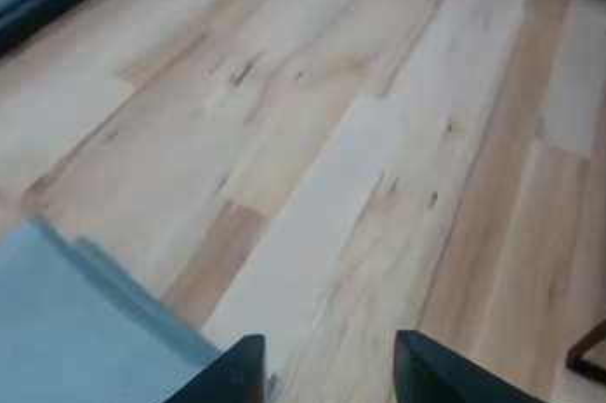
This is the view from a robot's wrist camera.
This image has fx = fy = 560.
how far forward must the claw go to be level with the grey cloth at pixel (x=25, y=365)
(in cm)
Close to 11.5 cm.

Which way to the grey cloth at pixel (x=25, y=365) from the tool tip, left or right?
That's left.

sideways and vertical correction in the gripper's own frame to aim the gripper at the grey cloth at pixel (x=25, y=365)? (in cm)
You'd move 11.9 cm left and 7.1 cm down.

